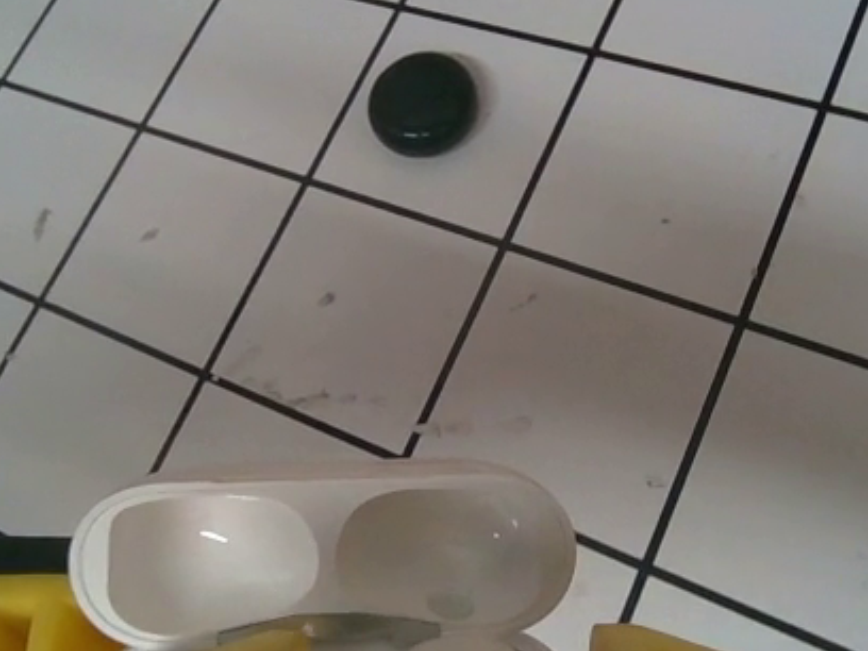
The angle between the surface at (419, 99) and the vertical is 88°.
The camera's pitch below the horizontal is 65°.
